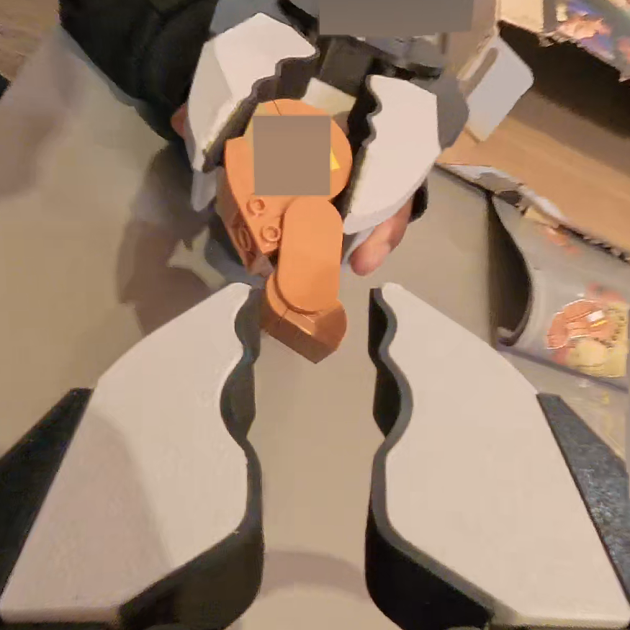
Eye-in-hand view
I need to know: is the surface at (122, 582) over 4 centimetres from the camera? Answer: yes
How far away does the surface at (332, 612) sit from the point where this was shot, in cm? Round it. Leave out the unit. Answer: 24
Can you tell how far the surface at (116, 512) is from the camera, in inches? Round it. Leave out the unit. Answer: 3
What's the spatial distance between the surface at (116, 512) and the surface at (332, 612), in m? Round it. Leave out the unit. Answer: 0.20
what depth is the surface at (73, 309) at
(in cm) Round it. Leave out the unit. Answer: 27
